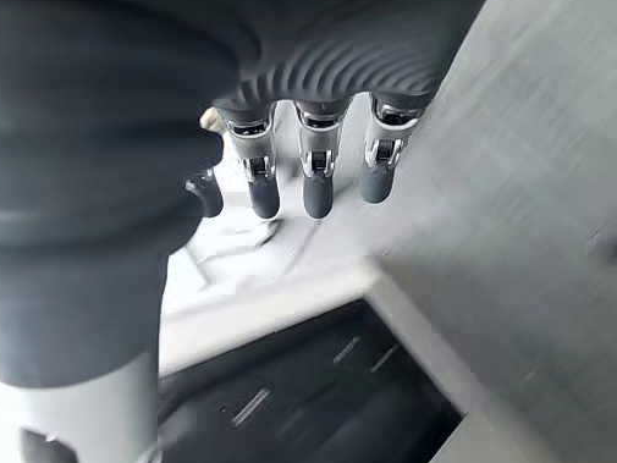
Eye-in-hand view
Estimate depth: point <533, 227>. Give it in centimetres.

It's roughly 60.6 cm from the lens.

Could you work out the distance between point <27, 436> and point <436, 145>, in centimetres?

roughly 70.8 cm

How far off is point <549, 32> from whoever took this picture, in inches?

Looks like 23.0 in.

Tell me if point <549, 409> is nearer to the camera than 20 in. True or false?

false

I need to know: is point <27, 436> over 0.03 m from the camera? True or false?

true

